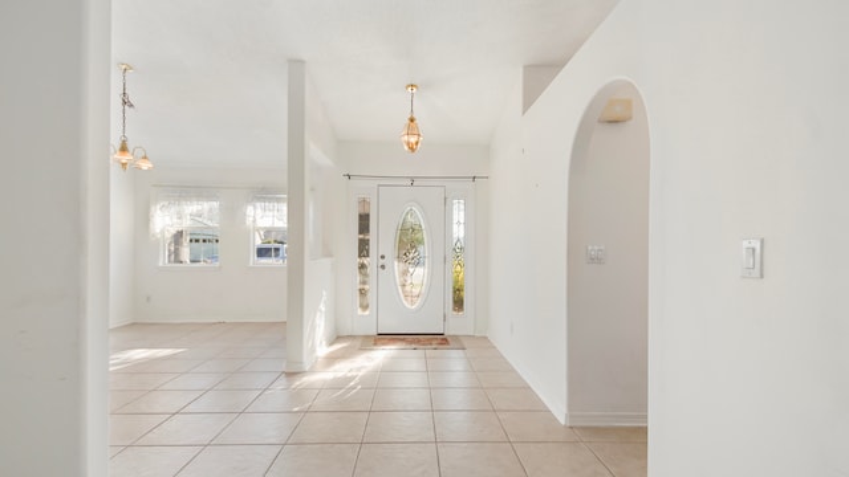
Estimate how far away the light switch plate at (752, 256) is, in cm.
120.9
